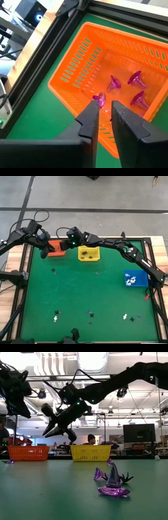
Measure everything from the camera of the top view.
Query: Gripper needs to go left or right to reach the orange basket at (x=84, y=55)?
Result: left
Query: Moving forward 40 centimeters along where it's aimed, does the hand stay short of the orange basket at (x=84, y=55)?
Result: no
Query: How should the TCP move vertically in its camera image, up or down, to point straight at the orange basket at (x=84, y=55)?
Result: up
